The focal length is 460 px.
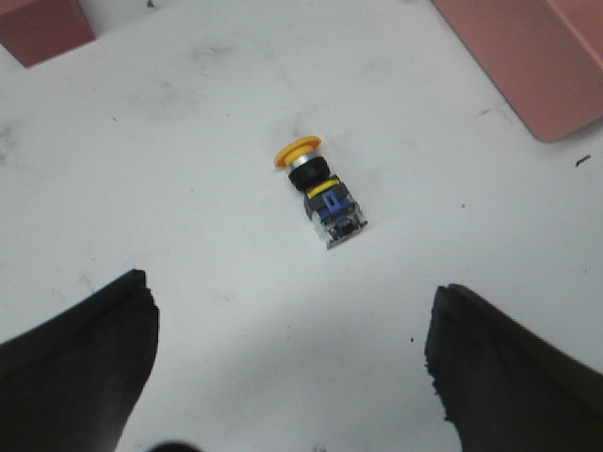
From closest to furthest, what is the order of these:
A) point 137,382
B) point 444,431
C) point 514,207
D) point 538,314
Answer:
point 137,382 < point 444,431 < point 538,314 < point 514,207

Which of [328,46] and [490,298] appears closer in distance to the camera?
[490,298]

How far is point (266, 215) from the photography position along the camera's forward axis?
0.341m

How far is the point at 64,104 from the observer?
36.4 centimetres

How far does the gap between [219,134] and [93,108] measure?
100 mm

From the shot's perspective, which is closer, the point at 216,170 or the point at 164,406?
the point at 164,406

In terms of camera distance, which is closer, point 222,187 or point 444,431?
point 444,431

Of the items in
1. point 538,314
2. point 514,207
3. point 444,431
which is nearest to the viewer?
point 444,431

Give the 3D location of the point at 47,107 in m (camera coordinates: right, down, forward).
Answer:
(-0.198, -0.076, 0.363)

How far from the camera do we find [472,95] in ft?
1.211

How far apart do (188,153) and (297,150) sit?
8.9cm

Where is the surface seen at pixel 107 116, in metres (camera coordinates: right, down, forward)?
(-0.151, -0.069, 0.361)

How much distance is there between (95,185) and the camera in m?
0.346

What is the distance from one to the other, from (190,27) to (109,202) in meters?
0.159

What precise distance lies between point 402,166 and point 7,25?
302mm

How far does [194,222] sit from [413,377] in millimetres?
186

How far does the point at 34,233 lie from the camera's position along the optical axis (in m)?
0.335

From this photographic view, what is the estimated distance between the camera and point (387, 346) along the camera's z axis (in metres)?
0.316

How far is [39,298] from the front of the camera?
1.059 feet

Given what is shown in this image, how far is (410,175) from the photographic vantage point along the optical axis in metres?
0.351

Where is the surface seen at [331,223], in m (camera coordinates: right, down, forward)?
(0.019, 0.012, 0.306)

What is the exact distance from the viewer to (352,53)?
1.245 feet

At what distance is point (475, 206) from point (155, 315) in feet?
0.936
